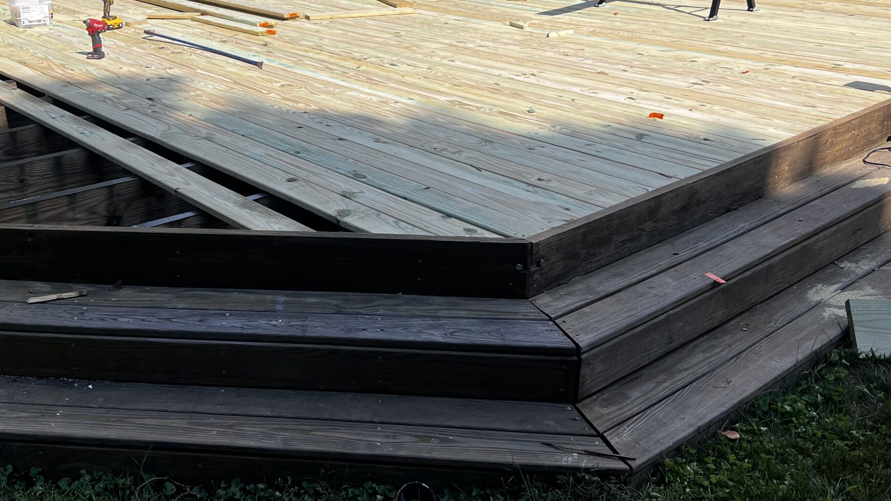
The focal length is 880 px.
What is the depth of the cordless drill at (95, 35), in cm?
502.0
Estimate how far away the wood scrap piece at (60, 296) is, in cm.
272.5
